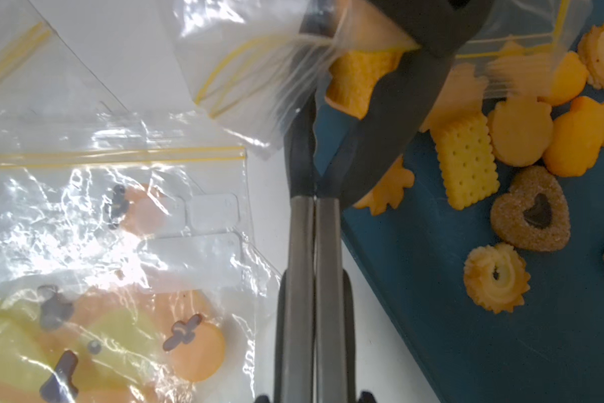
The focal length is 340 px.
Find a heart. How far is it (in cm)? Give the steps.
Position in the image: (529, 211)
Edge pixels: (491, 208), (568, 208)
Apparent span = 568 - 491 = 77 px
Actual span: about 5.1 cm
Distance from the camera = focal length * actual span / apparent span = 340 * 5.1 / 77 = 22.5 cm
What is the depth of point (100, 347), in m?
0.183
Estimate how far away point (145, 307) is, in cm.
19.0
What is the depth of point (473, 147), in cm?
20.2
